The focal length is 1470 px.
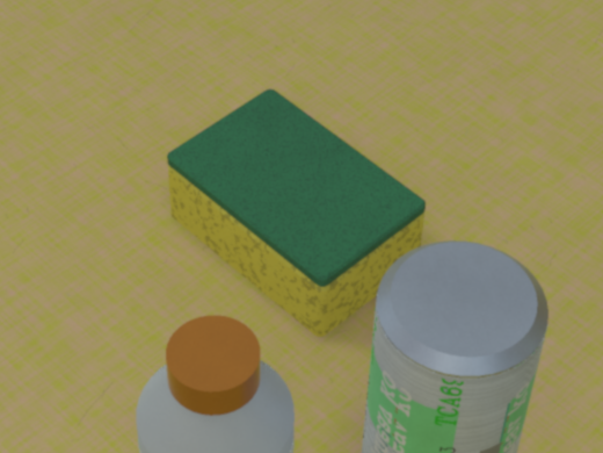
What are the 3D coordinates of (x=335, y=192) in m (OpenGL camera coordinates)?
(0.014, 0.014, -0.605)

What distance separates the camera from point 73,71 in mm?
708

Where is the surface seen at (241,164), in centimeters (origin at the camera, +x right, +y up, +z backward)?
(-2.5, 2.6, -61.4)

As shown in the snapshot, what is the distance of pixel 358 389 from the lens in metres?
0.588

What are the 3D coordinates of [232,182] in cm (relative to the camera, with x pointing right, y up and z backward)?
(-2.9, 1.8, -60.7)

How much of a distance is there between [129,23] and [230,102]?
76 millimetres

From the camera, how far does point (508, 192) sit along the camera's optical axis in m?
0.661

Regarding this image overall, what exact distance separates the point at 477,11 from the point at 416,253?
312 millimetres

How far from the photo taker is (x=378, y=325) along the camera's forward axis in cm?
45.0

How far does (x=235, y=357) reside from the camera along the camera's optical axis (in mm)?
463

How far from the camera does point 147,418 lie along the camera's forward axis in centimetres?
48.0

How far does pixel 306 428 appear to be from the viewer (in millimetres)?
576

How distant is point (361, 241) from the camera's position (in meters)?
0.588

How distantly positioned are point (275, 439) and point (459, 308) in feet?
0.258

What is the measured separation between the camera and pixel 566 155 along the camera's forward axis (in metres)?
0.678
